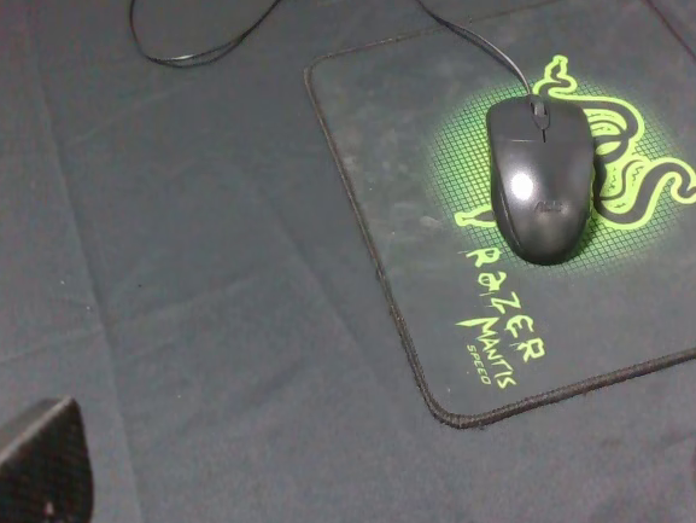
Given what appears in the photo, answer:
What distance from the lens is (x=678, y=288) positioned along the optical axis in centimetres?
38.8

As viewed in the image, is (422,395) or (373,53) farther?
(373,53)

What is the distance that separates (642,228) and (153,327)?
275mm

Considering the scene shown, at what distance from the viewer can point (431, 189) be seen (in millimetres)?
433

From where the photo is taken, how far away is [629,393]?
36.2cm

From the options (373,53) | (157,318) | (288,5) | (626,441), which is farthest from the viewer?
(288,5)

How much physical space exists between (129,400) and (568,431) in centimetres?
22.0

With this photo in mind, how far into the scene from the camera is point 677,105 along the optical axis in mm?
453

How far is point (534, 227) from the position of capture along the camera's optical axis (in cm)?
38.8

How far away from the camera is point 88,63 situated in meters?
0.513

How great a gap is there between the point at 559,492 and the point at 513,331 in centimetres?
8.2

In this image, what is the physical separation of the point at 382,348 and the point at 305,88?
0.196 meters

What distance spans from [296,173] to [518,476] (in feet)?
0.716

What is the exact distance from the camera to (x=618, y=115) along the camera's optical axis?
0.452m

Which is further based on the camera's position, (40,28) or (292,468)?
(40,28)

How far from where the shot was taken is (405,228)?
0.421m

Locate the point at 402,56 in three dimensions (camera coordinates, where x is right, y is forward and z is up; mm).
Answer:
(37, 494, 138)

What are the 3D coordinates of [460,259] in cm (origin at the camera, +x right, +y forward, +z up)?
(6.3, 40.7, 0.1)

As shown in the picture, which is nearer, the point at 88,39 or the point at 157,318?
the point at 157,318

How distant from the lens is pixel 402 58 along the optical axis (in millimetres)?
494

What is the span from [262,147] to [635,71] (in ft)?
0.799

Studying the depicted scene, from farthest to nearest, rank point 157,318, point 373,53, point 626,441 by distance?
point 373,53 → point 157,318 → point 626,441

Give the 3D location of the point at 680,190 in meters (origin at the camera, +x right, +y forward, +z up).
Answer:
(0.191, 0.420, 0.041)
